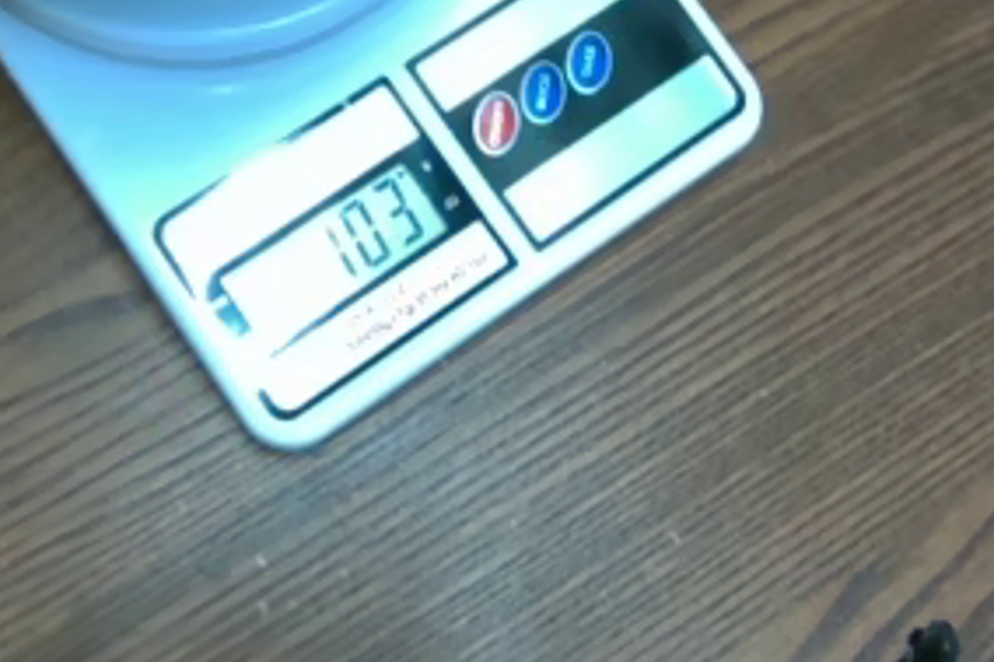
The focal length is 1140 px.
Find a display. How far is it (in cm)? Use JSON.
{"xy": [337, 253], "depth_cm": 26.6}
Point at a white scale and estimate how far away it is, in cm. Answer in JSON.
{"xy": [369, 124], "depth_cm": 27.1}
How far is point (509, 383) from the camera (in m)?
0.278
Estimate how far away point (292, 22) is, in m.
0.264
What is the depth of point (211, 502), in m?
0.269
